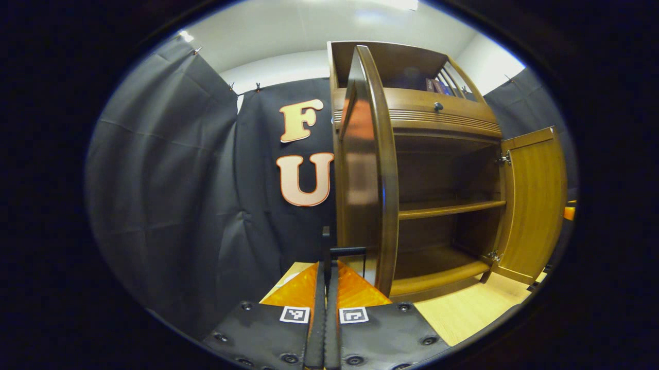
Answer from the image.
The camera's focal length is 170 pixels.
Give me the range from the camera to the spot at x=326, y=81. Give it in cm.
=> 88.2 cm
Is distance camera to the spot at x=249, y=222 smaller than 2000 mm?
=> Yep
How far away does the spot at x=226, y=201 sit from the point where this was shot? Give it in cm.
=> 81.8 cm
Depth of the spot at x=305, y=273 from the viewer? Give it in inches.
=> 4.3 in
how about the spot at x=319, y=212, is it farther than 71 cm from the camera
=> Yep
